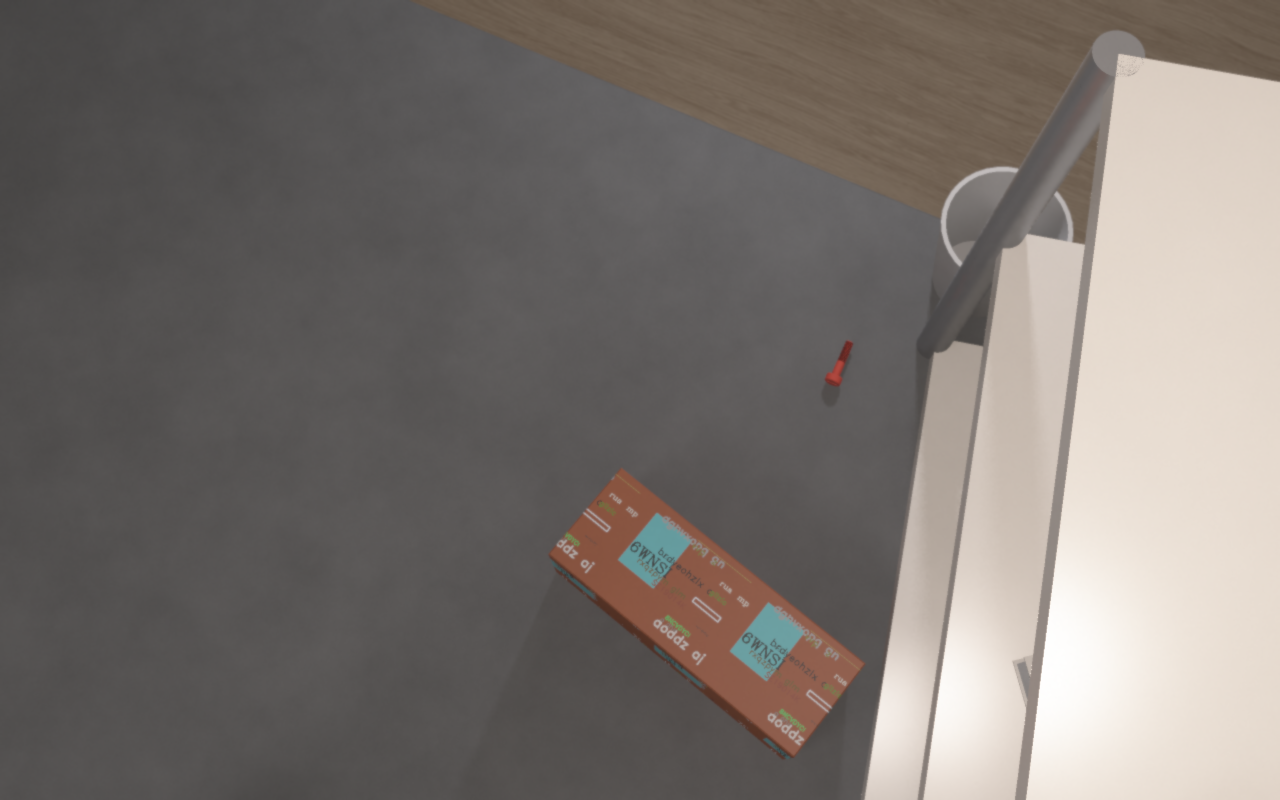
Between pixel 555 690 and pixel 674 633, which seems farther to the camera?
pixel 555 690

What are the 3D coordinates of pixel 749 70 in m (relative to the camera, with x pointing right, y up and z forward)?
(0.151, 0.454, 1.839)

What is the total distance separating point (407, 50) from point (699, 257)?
27.1cm

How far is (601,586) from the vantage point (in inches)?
31.76

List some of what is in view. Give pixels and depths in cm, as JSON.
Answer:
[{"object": "box", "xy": [705, 615], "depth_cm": 80.1}]

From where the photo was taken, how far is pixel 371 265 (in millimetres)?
943

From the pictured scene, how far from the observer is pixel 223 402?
916 mm

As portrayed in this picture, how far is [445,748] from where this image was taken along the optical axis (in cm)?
85.2

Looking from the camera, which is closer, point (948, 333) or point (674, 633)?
point (674, 633)

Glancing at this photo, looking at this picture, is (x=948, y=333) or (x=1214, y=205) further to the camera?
(x=948, y=333)

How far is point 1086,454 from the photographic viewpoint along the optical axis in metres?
0.507

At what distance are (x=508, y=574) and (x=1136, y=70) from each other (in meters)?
0.507

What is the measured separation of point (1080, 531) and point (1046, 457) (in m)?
0.203

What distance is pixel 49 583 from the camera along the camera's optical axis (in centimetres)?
88.3

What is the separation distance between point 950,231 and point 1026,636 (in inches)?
13.14

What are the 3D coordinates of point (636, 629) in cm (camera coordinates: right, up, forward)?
(-0.2, -14.0, 81.3)

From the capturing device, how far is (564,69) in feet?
3.229

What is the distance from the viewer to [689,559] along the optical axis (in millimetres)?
811
